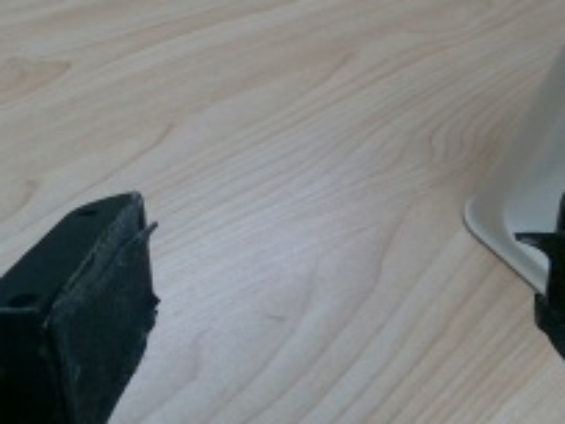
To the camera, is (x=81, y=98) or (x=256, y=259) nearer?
(x=256, y=259)

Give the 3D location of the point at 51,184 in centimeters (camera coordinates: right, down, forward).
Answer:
(-9.4, -1.1, 24.9)

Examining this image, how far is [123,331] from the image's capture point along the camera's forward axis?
0.310 ft

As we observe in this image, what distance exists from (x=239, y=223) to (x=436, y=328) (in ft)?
0.291

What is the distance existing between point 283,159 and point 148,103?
7.0 centimetres

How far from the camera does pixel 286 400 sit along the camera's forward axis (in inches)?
7.90

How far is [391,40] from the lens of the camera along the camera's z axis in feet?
1.136

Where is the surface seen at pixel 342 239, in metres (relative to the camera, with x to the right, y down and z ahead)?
(0.025, 0.012, 0.248)

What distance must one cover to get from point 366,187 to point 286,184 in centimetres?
3.6

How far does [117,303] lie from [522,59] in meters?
0.323

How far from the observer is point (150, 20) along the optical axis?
0.330m

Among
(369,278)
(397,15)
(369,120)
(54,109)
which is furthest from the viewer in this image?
(397,15)

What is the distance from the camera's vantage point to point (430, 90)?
0.320m

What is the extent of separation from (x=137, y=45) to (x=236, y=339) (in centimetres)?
17.4

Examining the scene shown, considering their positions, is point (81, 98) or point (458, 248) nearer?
point (458, 248)

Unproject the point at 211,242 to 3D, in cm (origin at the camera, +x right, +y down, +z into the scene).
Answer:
(-2.8, 1.2, 24.0)

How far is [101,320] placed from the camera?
0.280 feet

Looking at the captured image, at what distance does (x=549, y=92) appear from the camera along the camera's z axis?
0.212 metres

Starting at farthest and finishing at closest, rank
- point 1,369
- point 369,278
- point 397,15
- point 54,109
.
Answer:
point 397,15, point 54,109, point 369,278, point 1,369

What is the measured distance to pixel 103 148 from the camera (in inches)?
10.48

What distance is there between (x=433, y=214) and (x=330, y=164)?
5.1cm

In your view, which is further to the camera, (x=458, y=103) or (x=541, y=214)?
(x=458, y=103)

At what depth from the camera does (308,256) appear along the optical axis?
24.1cm
